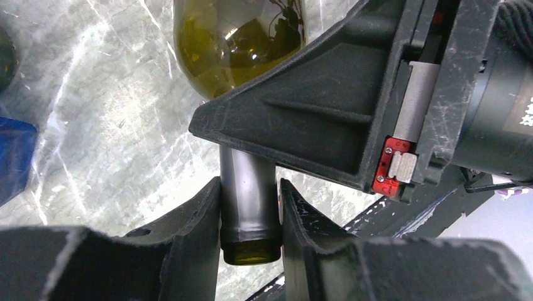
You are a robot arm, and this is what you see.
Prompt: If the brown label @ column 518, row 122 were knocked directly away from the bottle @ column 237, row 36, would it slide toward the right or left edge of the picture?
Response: right

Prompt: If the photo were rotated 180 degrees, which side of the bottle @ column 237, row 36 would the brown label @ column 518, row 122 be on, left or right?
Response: left

